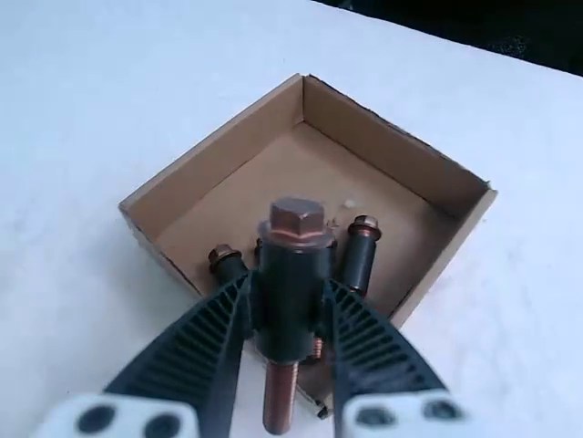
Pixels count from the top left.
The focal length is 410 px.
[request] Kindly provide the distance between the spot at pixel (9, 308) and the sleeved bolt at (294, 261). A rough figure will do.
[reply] 0.20 metres.
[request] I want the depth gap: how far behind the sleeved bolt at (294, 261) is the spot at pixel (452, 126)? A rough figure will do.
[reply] 0.22 metres.
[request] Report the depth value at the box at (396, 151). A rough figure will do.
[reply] 0.29 metres.
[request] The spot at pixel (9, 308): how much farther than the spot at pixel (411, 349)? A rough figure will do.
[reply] 0.13 metres.
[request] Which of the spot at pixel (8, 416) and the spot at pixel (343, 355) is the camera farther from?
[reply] The spot at pixel (8, 416).
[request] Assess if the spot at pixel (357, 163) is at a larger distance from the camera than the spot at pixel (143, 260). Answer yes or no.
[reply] Yes.
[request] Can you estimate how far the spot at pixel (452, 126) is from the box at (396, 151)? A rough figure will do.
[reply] 0.08 metres.
